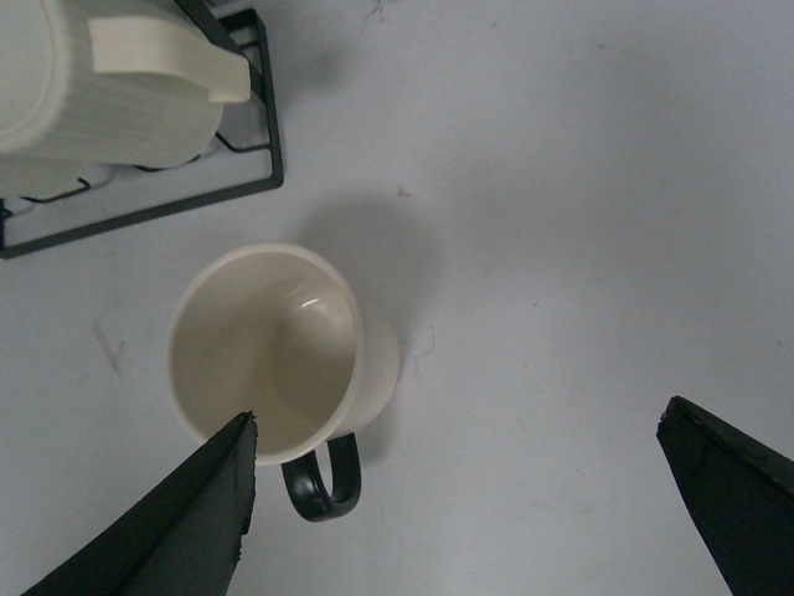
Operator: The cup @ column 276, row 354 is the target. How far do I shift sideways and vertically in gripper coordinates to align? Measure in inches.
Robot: Move the gripper 3.2 in to the left and 4.2 in down.
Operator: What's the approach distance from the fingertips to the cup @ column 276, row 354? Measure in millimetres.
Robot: Close to 168 mm.
